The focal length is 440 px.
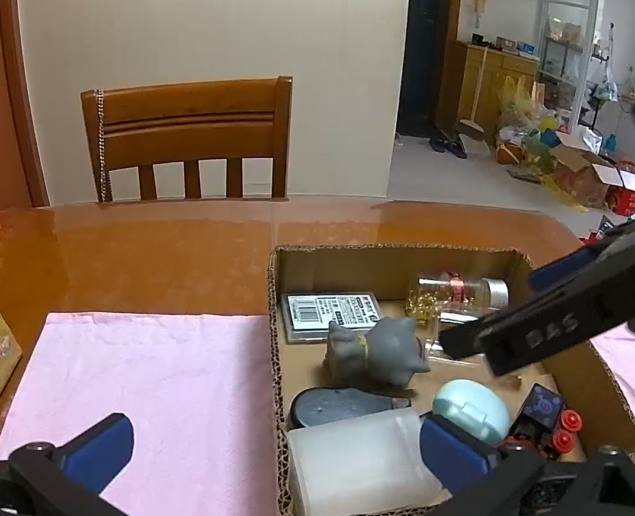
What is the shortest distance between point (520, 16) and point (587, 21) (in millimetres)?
652

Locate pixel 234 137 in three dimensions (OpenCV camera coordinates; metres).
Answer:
(-0.149, -0.224, 0.786)

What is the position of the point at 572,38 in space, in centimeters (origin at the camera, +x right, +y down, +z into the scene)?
(233.0, -204.9, 315.9)

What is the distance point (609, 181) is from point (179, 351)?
125.76 inches

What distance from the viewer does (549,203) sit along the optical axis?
9.053 ft

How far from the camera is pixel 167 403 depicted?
1.025ft

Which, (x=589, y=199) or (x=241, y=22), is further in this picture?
(x=589, y=199)

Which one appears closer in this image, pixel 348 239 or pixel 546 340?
pixel 546 340

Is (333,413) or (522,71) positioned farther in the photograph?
(522,71)

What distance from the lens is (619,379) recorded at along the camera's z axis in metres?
0.367

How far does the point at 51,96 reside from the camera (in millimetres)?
1741

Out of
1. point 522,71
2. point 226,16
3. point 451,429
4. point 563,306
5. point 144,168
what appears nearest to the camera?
point 451,429

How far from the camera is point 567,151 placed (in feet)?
9.196

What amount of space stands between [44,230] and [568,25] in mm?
4295

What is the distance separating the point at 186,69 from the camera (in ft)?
5.942

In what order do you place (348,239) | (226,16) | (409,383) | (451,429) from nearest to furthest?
(451,429) → (409,383) → (348,239) → (226,16)

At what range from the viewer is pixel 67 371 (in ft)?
1.067

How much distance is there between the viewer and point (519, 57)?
327.2cm

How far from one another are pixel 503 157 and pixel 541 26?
1.515m

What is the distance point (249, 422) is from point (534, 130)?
3.641 m

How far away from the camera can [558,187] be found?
2.958 metres

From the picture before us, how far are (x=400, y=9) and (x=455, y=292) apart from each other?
1845mm

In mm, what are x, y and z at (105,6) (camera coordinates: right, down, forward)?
(-894, -1158, 1567)
